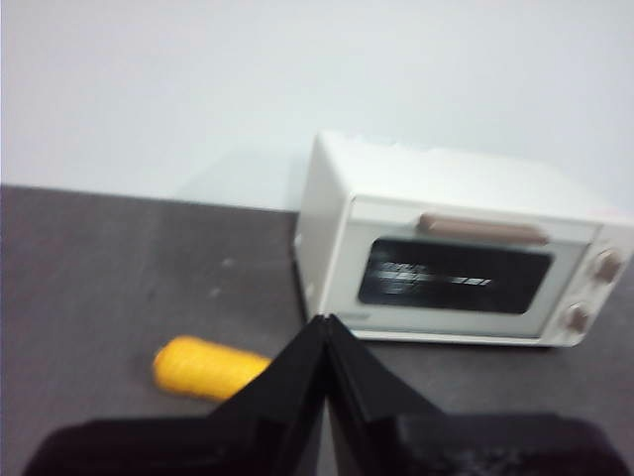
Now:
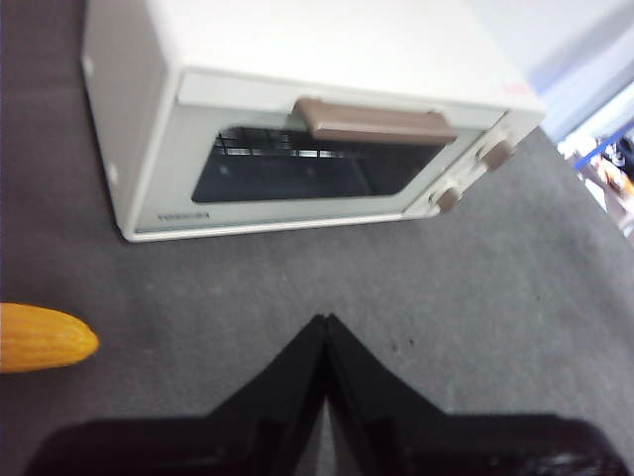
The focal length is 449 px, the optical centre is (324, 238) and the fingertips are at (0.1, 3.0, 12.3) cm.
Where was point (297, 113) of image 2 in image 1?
[422, 225]
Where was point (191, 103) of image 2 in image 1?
[357, 221]
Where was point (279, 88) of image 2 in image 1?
[411, 208]
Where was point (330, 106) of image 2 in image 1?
[444, 218]
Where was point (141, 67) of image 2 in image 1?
[330, 211]
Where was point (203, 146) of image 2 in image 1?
[364, 253]
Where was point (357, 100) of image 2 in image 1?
[464, 215]
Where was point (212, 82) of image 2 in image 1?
[370, 206]
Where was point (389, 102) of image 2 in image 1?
[490, 218]
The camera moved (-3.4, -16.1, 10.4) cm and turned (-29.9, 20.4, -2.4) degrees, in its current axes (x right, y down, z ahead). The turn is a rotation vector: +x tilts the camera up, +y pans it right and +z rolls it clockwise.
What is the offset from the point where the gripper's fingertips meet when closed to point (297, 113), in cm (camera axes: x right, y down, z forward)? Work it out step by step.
Same point in image 1: (422, 225)
Lens distortion: small
Without the rotation = (422, 225) rotated by (29.9, -20.4, 2.4) degrees = (265, -37)
Disparity in y = -37 - 113 = -150 px
Pixels from centre = -37 - 238 = -275 px
Depth = (focal length * move down - pixels from centre * move ahead) / disparity = (449 * (-16.1) - (-275) * 10.4) / (-150) = (-7228.9 - (-2860)) / (-150) = -4368.9 / (-150) = 29.1 cm
Right of the camera = (x - centre x) * depth / focal length = (297 - 324) * 29.1 / 449 = -1.7 cm
Down from the camera = (y - centre y) * depth / focal length = (113 - 238) * 29.1 / 449 = -8.1 cm
Offset = (right, down, depth) - fingertips = (-1.7, -8.1, 29.1) - (0.1, 3.0, 12.3) = (-1.8, -11.1, 16.8) cm
Between the fingers? no
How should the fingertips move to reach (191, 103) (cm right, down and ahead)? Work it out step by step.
Same point in image 1: (357, 221)
Lens distortion: small
Without the rotation = (357, 221) rotated by (29.9, -20.4, 2.4) degrees = (187, -55)
Disparity in y = -55 - 103 = -158 px
Pixels from centre = -55 - 238 = -293 px
Depth = (focal length * move down - pixels from centre * move ahead) / disparity = (449 * (-16.1) - (-293) * 10.4) / (-158) = (-7228.9 - (-3047.2)) / (-158) = -4181.7 / (-158) = 26.5 cm
Right of the camera = (x - centre x) * depth / focal length = (191 - 324) * 26.5 / 449 = -7.8 cm
Down from the camera = (y - centre y) * depth / focal length = (103 - 238) * 26.5 / 449 = -8.0 cm
Offset = (right, down, depth) - fingertips = (-7.8, -8.0, 26.5) - (0.1, 3.0, 12.3) = (-7.9, -11.0, 14.2) cm
Between the fingers? no
